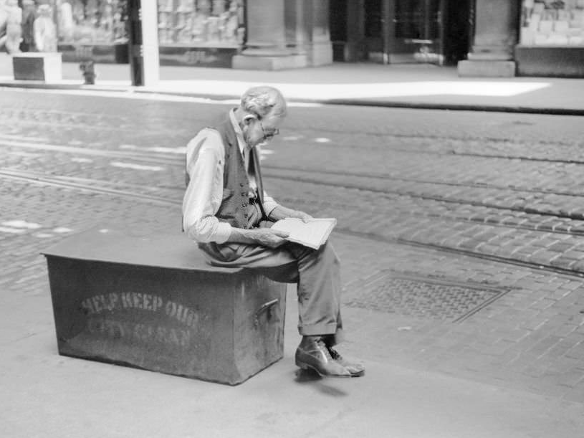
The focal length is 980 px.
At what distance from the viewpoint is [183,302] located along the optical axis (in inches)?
189

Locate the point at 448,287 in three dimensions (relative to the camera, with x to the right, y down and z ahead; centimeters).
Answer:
(108, 47, 674)

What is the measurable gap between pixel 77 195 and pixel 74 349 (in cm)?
513

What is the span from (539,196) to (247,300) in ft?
18.6

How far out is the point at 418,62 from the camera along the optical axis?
26.3 meters

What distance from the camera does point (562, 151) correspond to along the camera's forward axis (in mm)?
12515

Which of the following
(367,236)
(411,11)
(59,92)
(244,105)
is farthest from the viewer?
(411,11)

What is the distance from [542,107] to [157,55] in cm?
942

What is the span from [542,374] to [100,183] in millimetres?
6735

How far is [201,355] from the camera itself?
4.85m

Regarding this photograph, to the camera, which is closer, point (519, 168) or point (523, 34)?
point (519, 168)

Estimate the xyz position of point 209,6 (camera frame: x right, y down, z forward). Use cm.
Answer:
(-234, -601, 2765)

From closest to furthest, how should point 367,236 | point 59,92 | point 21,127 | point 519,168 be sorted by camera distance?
point 367,236, point 519,168, point 21,127, point 59,92

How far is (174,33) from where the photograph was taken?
28422 mm

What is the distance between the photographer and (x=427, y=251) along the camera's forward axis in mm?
7735

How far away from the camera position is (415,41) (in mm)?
26270

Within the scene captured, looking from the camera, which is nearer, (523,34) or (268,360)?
(268,360)

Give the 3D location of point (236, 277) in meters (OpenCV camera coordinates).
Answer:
(-0.26, 0.28, 4.67)

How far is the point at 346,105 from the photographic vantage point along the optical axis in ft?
59.9

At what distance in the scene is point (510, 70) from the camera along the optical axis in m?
22.6

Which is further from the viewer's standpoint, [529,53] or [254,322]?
[529,53]

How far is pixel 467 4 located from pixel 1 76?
40.8 ft

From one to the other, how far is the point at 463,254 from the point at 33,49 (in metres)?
21.9
